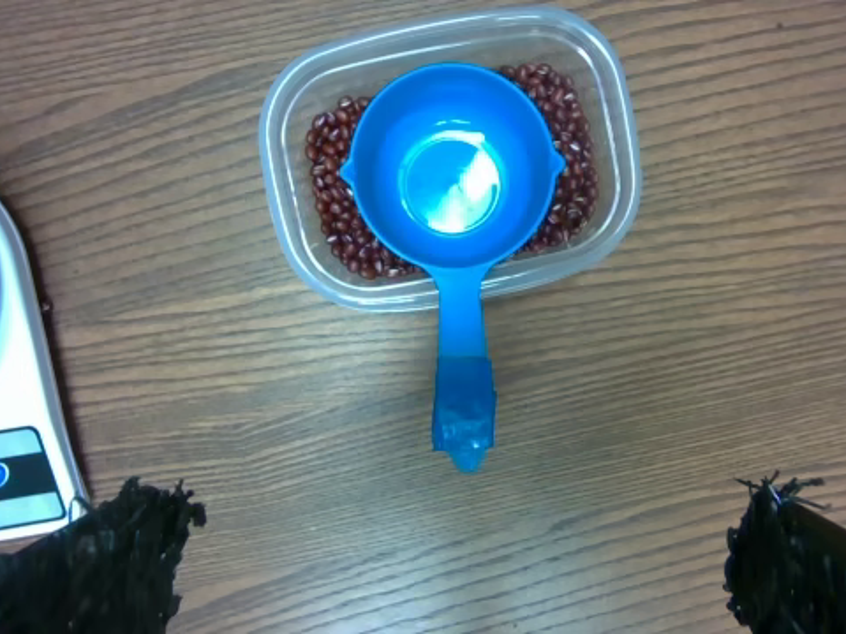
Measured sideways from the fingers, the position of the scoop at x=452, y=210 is 0.3 inches left.
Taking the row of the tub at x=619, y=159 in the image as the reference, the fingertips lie below it.
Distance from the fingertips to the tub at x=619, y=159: 7.7 inches.
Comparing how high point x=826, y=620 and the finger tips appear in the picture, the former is lower.
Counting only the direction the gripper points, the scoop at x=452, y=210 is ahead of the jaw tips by 7.9 inches.
